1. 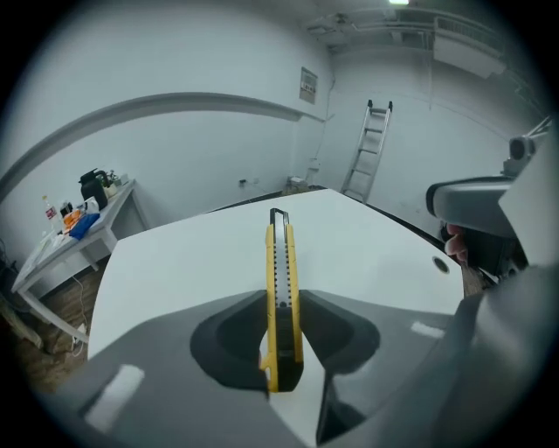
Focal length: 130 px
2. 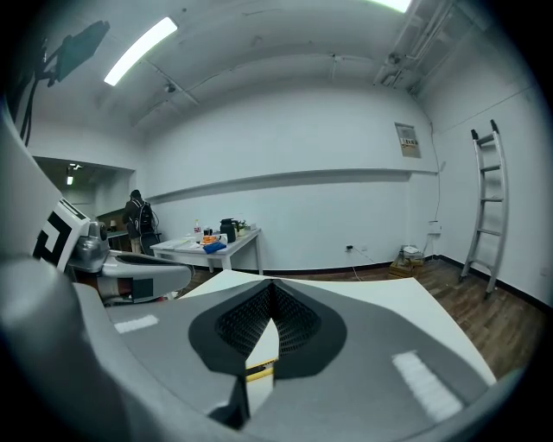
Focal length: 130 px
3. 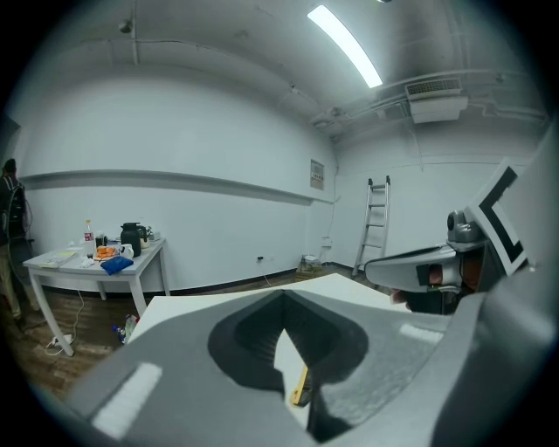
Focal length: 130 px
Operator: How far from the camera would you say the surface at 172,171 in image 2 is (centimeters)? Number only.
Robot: 192.2
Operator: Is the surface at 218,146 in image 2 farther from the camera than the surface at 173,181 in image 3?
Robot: yes
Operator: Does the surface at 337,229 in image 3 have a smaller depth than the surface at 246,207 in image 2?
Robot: no
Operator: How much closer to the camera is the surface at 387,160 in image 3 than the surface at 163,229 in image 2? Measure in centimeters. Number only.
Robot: 36.7
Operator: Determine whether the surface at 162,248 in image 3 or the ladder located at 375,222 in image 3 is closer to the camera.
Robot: surface at 162,248 in image 3
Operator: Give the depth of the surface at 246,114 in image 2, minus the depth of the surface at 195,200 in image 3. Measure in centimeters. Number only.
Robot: 22.8
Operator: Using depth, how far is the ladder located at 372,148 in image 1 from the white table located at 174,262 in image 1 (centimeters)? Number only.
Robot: 253.0
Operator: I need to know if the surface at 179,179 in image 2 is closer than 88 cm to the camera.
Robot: no
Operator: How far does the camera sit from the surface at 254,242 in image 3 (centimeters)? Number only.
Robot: 183.0
